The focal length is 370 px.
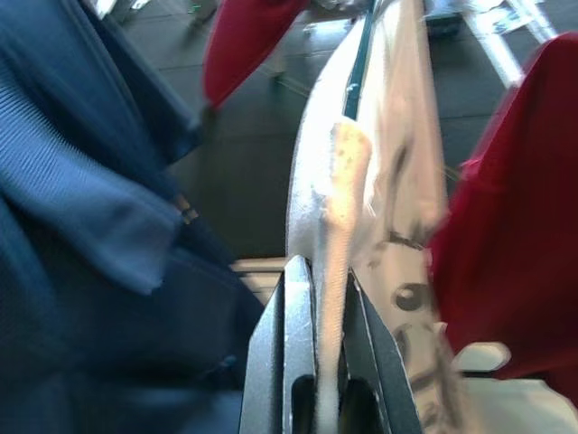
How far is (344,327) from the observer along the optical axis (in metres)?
0.074

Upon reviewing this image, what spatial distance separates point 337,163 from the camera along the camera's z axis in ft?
0.254

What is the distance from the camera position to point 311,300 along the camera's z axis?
0.079 meters

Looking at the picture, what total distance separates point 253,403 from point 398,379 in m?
0.027

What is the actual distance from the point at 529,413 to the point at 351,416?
0.983m

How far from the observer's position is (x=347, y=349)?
2.80 inches

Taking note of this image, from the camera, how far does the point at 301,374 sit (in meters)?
0.066

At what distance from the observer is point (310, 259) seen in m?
0.089

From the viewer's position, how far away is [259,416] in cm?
6.2

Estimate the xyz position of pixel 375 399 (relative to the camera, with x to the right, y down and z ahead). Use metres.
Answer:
(0.015, 0.032, 0.065)

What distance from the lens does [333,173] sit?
0.255ft

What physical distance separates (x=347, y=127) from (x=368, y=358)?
0.156ft

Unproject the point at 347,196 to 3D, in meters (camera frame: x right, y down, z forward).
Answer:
(0.012, -0.004, 0.077)

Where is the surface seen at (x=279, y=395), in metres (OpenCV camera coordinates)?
(-0.002, 0.032, 0.064)

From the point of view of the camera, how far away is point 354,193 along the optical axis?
7.8 centimetres
